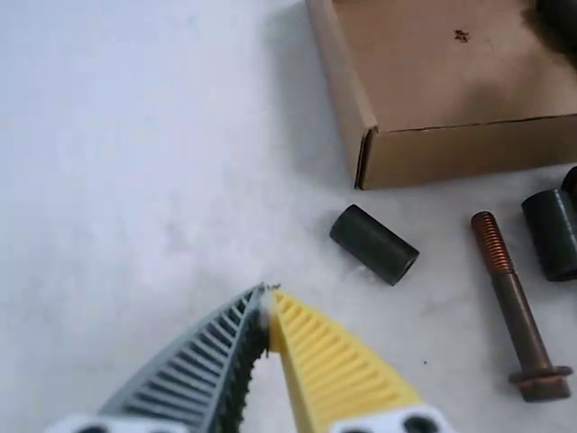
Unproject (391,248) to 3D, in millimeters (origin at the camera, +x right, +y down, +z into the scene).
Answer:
(43, 14, 170)

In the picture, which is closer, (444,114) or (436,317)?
(436,317)

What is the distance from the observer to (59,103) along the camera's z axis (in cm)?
25.3

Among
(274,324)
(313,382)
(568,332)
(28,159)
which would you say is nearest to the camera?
(313,382)

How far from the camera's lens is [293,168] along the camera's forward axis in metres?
0.213

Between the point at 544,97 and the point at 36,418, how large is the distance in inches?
11.02

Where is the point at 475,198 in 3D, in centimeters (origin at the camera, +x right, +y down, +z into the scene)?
(8.8, -0.8, 19.4)

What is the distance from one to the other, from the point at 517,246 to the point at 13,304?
0.233m

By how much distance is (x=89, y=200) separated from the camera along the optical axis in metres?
0.215

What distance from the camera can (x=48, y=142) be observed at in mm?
238

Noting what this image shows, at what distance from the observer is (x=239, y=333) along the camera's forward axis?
0.342 ft

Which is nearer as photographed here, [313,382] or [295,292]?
[313,382]

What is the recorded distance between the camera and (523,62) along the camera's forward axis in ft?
0.732

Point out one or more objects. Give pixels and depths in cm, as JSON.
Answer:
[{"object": "bolt", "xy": [515, 305], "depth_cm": 16.1}, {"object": "sleeve", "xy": [373, 244], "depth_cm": 17.2}]

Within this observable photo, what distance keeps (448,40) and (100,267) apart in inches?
8.91

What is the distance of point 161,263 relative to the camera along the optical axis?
0.637 ft

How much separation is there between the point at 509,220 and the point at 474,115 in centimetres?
5.9

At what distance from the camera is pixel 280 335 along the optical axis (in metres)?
0.110
